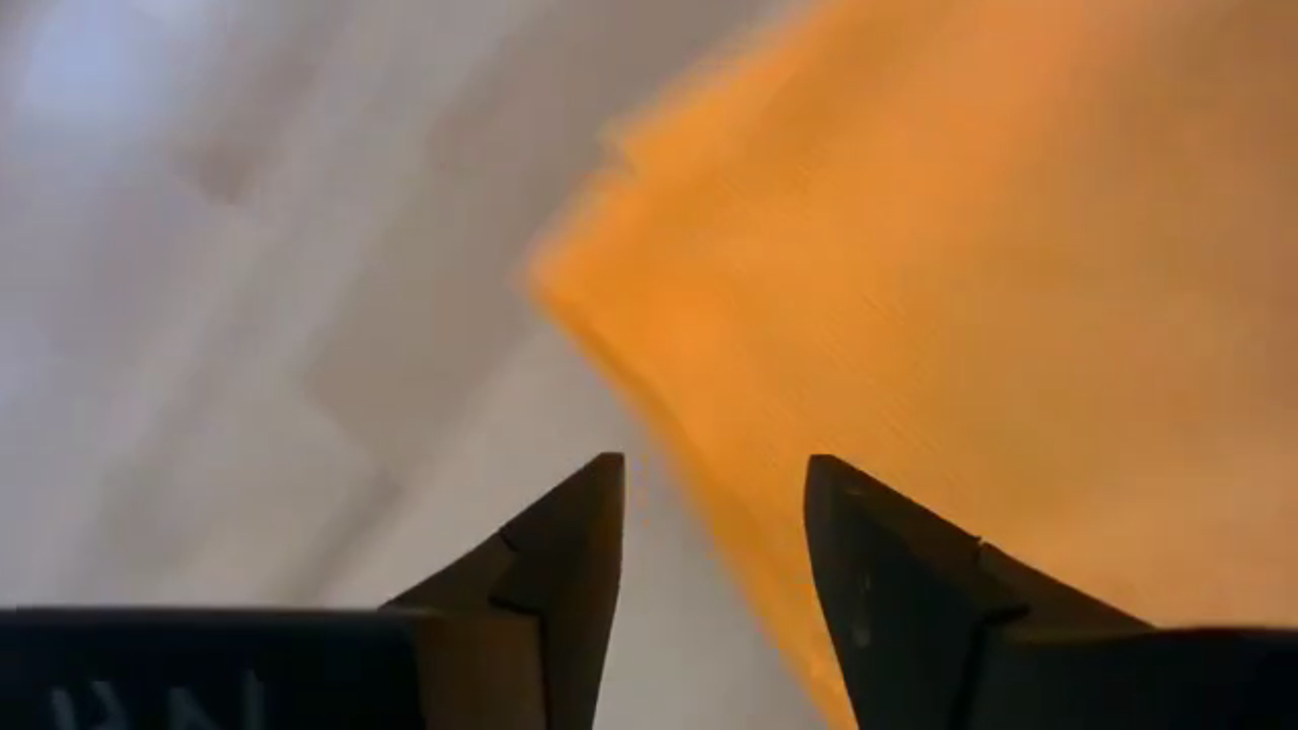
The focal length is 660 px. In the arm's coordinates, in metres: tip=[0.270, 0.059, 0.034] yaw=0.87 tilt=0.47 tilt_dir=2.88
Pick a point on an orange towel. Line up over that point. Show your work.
Orange towel: at (921, 262)
Where the gripper would land: (738, 466)
Offset right in the picture ≈ 0.041 m
Offset up in the picture ≈ 0.045 m
Picture right, in the arm's axes = (cos(yaw), sin(yaw)) = (cos(0.87), sin(0.87)) = (0.645, 0.764)
Picture up, in the arm's axes = (-sin(yaw), cos(yaw)) = (-0.764, 0.645)
Move = offset right × picture right + offset up × picture up = 0.041 × (0.645, 0.764) + 0.045 × (-0.764, 0.645) = (-0.008, 0.060) m
New position = tip + move = (0.270, 0.059) + (-0.008, 0.060) = (0.262, 0.119) m
Length of the move = √((-0.008)² + 0.060²) = 0.061 m
Lined up to begin with (within 0.02 m)? 0.061 ≥ 0.02, so no
